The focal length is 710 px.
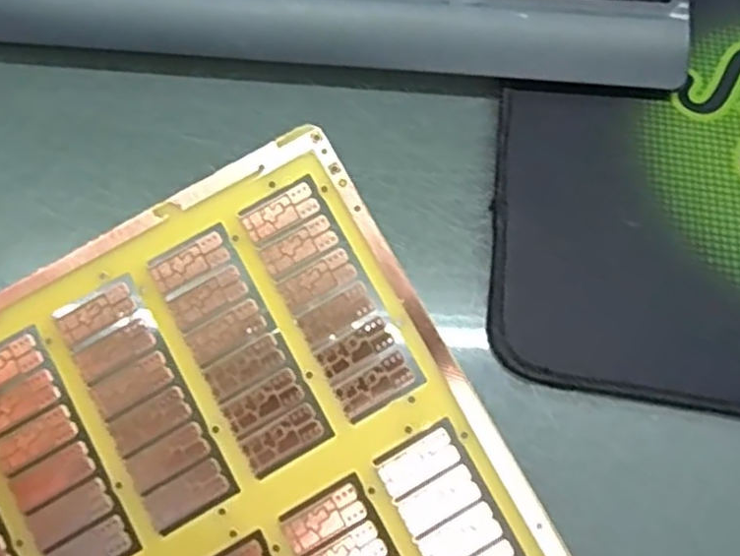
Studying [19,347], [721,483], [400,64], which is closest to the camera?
[19,347]

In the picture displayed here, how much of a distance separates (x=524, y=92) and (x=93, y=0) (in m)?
0.185

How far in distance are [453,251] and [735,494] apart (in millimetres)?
120

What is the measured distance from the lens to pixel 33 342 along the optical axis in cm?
20.2

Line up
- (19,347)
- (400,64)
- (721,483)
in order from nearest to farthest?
(19,347), (721,483), (400,64)

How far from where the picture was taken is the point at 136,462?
204 millimetres

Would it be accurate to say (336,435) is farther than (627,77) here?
No

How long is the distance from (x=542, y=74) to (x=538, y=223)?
6.5 centimetres

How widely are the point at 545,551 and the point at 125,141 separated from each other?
0.208 metres

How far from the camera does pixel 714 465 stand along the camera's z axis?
0.262 meters

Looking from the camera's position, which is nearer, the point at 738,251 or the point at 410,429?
the point at 410,429

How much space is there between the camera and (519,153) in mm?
288

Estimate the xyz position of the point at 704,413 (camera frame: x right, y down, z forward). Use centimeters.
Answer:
(11.2, 4.3, 26.5)

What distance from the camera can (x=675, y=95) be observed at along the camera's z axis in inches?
11.94

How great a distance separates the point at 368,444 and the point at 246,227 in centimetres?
7.1

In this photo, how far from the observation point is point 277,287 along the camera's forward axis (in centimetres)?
21.0

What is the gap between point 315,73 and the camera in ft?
0.946

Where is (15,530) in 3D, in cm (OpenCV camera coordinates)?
(-9.8, 6.8, 20.0)

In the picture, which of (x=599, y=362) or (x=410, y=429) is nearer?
(x=410, y=429)

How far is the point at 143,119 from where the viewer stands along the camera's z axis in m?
0.283

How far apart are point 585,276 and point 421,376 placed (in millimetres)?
93

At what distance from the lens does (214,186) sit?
208 mm

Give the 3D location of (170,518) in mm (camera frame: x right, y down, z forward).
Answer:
(-56, 65, 205)
